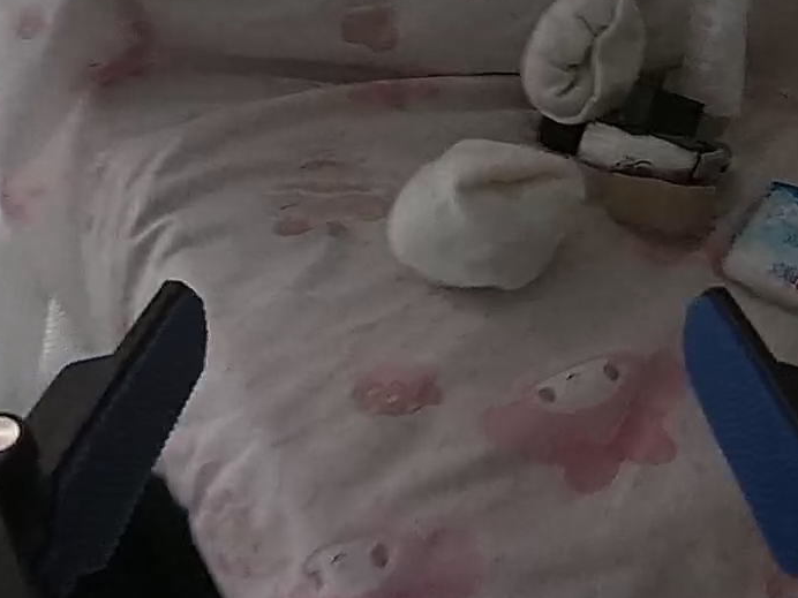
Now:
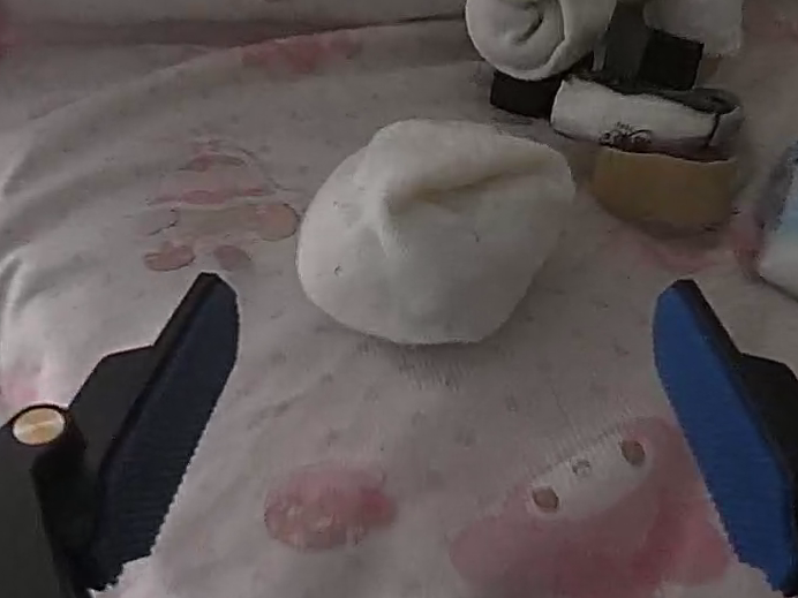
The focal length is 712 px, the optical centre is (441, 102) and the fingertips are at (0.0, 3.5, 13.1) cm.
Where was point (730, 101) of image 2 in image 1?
[716, 146]
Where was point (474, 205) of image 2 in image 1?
[518, 194]
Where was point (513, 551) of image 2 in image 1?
[521, 426]
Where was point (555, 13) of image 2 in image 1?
[589, 74]
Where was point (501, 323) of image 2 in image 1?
[530, 279]
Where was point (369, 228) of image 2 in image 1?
[444, 202]
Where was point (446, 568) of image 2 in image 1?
[475, 432]
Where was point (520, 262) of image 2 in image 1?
[546, 237]
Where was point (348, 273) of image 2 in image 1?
[427, 232]
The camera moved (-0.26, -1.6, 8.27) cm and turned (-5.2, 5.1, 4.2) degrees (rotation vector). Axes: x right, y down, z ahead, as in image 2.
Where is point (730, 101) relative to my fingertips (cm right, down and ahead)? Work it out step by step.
Match in image 1: (716, 146)
Lens distortion: large, but it has little effect on this depth
Without the rotation = (716, 146) rotated by (5.2, -5.1, -4.2) degrees = (645, 64)
Disparity in x = 645 - 730 = -85 px
Pixels from centre = 645 - 441 = 204 px
Depth = (focal length * move right - pixels from centre * move ahead) / disparity = (712 * (-0.26) - 204 * 8.27) / (-85) = (-185.12 - 1687.08) / (-85) = -1872.2 / (-85) = 22.0 cm
Right of the camera ~ 9.5 cm
Down from the camera ~ 0.0 cm
From the fingertips = (right, down, depth) - fingertips = (9.5, 0.0, 22.0) - (0.0, 3.5, 13.1) = (9.5, -3.5, 8.9) cm
Between the fingers? no
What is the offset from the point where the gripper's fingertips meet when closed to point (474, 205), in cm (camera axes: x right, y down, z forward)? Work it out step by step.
Match in image 1: (518, 194)
Lens distortion: small
Without the rotation = (518, 194) rotated by (5.2, -5.1, -4.2) degrees = (458, 125)
Disparity in y = 125 - 205 = -80 px
Pixels from centre = 125 - 102 = 23 px
Depth = (focal length * move down - pixels from centre * move ahead) / disparity = (712 * (-1.6) - 23 * 8.27) / (-80) = (-1139.2 - 190.21) / (-80) = -1329.41 / (-80) = 16.6 cm
Right of the camera = (x - centre x) * depth / focal length = (474 - 441) * 16.6 / 712 = 0.8 cm
Down from the camera = (y - centre y) * depth / focal length = (205 - 102) * 16.6 / 712 = 2.4 cm
From the fingertips = (right, down, depth) - fingertips = (0.8, 2.4, 16.6) - (0.0, 3.5, 13.1) = (0.8, -1.1, 3.5) cm
Between the fingers? no
